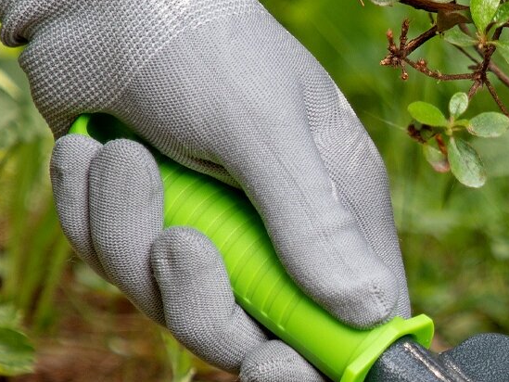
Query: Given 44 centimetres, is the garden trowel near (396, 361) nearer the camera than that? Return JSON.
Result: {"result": false}
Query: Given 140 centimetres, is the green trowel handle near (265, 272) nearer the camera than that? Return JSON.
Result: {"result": true}
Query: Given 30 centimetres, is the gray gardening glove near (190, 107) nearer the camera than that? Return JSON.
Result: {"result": false}
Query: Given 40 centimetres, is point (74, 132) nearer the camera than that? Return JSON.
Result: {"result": false}
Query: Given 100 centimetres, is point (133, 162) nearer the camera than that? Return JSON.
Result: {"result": true}
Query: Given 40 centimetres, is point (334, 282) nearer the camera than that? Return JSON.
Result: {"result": false}
